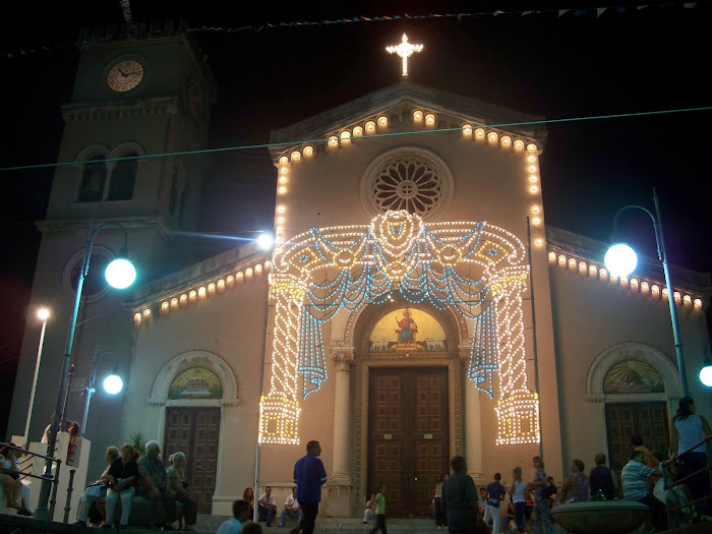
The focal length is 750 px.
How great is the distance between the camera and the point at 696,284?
19.0m

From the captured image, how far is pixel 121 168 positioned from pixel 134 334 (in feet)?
22.5

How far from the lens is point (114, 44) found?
27000 mm

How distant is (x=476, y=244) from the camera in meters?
19.7

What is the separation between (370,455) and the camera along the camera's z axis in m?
19.5

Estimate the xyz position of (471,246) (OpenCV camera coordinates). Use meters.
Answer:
(3.07, -0.54, 20.03)

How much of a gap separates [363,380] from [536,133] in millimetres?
8327

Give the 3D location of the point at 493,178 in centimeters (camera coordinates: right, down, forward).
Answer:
(384, -246, 2097)

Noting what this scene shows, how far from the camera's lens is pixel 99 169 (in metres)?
25.1

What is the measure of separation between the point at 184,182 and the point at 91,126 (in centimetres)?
363

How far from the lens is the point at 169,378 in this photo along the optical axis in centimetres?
2047

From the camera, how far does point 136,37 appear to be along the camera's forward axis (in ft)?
88.1

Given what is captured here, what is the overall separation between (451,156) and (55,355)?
508 inches

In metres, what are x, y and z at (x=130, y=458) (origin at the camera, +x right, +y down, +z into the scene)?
(-3.47, 2.94, 11.59)

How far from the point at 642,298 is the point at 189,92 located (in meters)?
17.6

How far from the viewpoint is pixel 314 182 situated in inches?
853

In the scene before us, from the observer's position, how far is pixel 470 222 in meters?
20.4

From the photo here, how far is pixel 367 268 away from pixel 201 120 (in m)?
12.8
